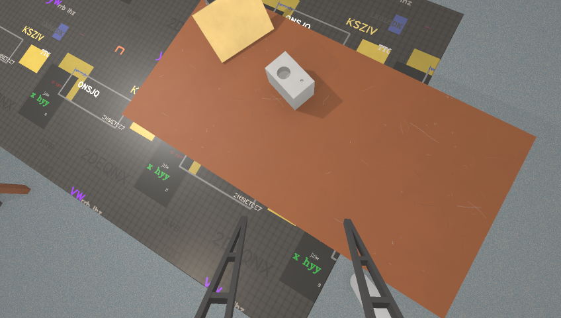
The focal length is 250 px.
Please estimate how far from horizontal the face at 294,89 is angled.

Approximately 0°

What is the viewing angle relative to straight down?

Approximately 11°

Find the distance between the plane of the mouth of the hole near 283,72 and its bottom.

Approximately 1.3 cm

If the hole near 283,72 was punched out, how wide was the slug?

Approximately 2.1 cm

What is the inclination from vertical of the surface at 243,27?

Approximately 39°

